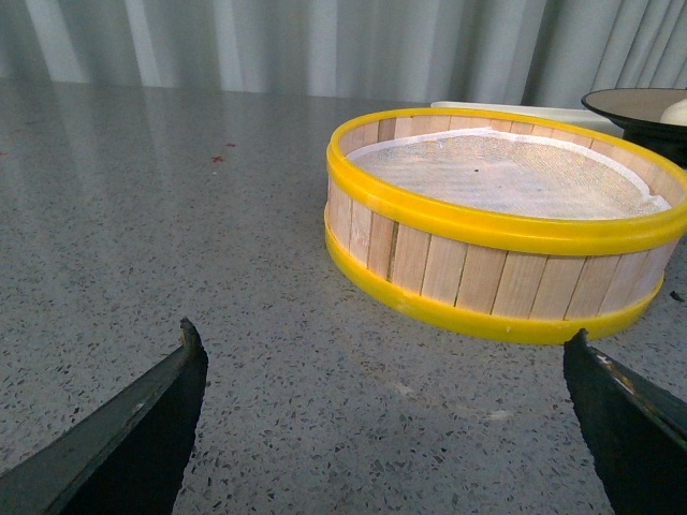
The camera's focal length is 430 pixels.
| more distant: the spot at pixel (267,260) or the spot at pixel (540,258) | The spot at pixel (267,260). |
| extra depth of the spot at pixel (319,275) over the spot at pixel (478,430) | 9.1cm. |
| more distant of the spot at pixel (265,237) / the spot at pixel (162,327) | The spot at pixel (265,237). |
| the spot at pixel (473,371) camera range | 19.7cm. |
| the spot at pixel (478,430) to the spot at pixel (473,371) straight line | 3.3cm. |
